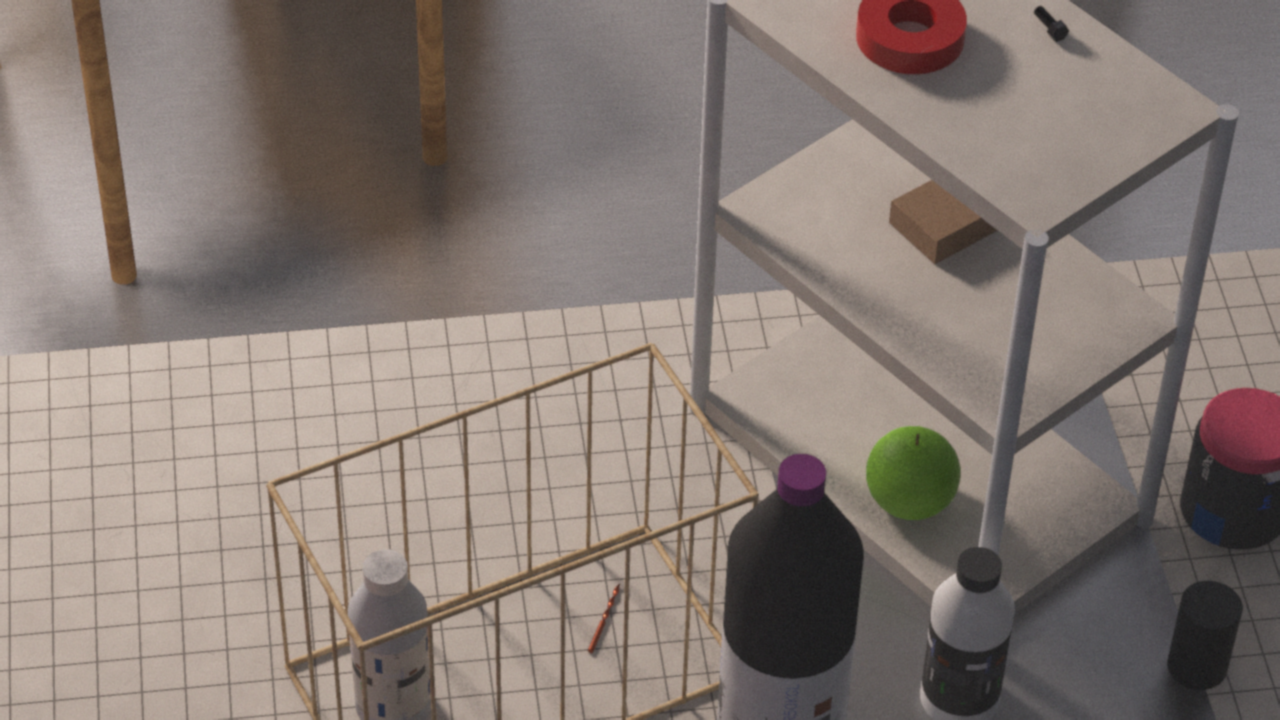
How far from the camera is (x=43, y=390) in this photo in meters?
2.493

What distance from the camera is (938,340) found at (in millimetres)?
2249

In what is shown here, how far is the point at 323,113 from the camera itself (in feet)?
12.220

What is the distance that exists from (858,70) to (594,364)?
0.281 meters

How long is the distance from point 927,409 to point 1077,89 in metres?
0.407

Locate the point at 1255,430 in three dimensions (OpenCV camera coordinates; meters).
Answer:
(0.443, 0.051, 2.354)

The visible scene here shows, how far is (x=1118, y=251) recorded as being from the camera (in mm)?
3599

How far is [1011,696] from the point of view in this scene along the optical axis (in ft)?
7.587

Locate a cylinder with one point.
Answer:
(1204, 635)

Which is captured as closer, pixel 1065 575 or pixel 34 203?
pixel 1065 575

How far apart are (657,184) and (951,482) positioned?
1.340 m

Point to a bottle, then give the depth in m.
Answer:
[790, 603], 2.070 m

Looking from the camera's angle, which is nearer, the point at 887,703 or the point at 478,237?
the point at 887,703

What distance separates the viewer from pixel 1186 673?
2310 mm

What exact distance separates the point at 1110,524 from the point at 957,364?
239 mm

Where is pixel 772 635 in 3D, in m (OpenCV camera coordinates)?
(0.085, 0.177, 2.098)

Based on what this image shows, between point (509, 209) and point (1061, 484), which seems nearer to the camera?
point (1061, 484)

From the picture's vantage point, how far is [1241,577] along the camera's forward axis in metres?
2.391

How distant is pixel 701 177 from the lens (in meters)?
2.305
